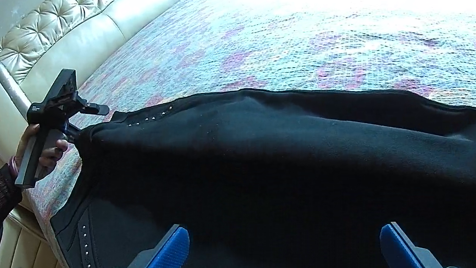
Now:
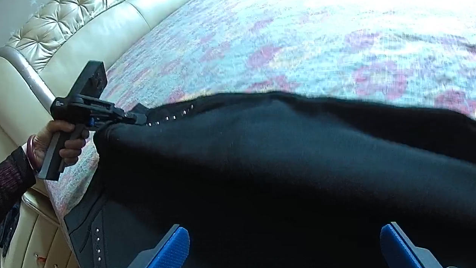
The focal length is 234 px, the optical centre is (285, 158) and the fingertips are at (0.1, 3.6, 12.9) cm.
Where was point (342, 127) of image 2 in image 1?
[306, 114]
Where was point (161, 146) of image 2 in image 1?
[145, 142]
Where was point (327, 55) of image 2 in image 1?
[293, 56]
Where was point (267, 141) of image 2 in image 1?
[242, 129]
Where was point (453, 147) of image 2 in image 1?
[411, 123]
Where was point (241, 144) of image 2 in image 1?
[219, 134]
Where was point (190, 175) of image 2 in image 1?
[172, 164]
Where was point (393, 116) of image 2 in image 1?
[351, 102]
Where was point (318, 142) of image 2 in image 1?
[283, 125]
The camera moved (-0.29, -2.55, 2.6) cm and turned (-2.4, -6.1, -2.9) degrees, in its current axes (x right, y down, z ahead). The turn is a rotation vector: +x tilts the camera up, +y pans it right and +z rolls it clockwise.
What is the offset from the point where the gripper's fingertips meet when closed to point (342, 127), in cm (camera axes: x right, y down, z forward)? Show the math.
Same point in image 1: (306, 114)
Lens distortion: small
With the camera's turn undone = (306, 114) rotated by (2.4, 6.1, 2.9) degrees = (334, 105)
Disparity in y = 105 - 127 = -22 px
Pixels from centre = 105 - 158 = -53 px
Depth = (focal length · move down - pixels from centre · move ahead) / disparity = (234 · (-2.55) - (-53) · 2.6) / (-22) = (-596.7 - (-137.8)) / (-22) = -458.9 / (-22) = 20.9 cm
Right of the camera = (x - centre x) · depth / focal length = (342 - 285) · 20.9 / 234 = 5.1 cm
Down from the camera = (y - centre y) · depth / focal length = (127 - 158) · 20.9 / 234 = -2.8 cm
Offset = (right, down, depth) - fingertips = (5.1, -2.8, 20.9) - (0.1, 3.6, 12.9) = (5.0, -6.4, 8.0) cm
Between the fingers? no
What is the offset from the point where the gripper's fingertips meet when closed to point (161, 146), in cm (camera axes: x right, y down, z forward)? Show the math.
Same point in image 1: (145, 142)
Lens distortion: too large to triangulate
Depth by eye ≈ 22.0 cm
Right of the camera ≈ -13.1 cm
Down from the camera ≈ -1.3 cm
Offset = (right, down, depth) - fingertips = (-13.1, -1.3, 22.0) - (0.1, 3.6, 12.9) = (-13.2, -4.9, 9.1) cm
Between the fingers? no
